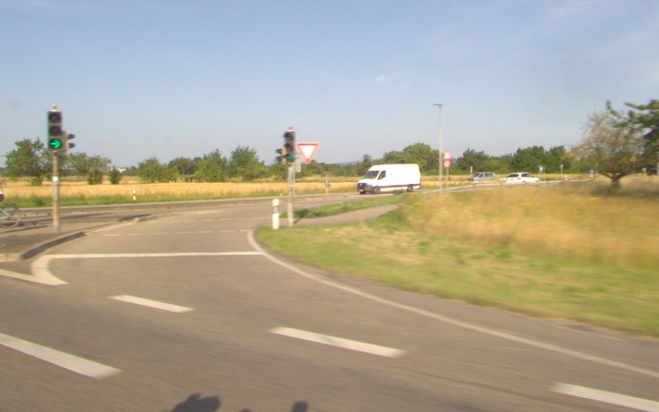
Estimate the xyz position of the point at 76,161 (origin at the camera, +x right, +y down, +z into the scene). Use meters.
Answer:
(-36.08, -6.24, 77.47)

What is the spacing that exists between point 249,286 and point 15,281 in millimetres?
3796

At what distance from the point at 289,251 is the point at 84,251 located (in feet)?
15.9

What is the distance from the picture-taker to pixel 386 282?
8.75 metres

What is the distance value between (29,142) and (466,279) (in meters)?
80.9

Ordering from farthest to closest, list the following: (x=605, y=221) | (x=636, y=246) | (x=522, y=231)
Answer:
(x=605, y=221) > (x=522, y=231) > (x=636, y=246)

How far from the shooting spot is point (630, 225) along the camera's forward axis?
545 inches

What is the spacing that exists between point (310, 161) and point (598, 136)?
19.8 m

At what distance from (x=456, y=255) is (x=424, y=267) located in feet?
7.18

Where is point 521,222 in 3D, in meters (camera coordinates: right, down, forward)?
(5.56, 0.46, 15.35)

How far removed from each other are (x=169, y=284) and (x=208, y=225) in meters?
12.4

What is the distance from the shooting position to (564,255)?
39.7 feet

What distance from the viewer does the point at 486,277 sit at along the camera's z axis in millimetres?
9929

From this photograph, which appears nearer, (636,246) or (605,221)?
(636,246)

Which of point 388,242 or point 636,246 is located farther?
point 388,242

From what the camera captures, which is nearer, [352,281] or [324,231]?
[352,281]

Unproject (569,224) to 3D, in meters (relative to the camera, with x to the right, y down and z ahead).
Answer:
(7.20, 0.53, 15.85)

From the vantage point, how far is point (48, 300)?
24.6 ft

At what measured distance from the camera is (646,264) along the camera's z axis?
10566mm

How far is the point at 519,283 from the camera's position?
939cm

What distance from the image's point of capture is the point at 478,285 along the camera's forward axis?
8.44 m

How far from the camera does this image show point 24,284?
8.59 meters

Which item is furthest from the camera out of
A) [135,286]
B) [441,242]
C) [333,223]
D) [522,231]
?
[333,223]
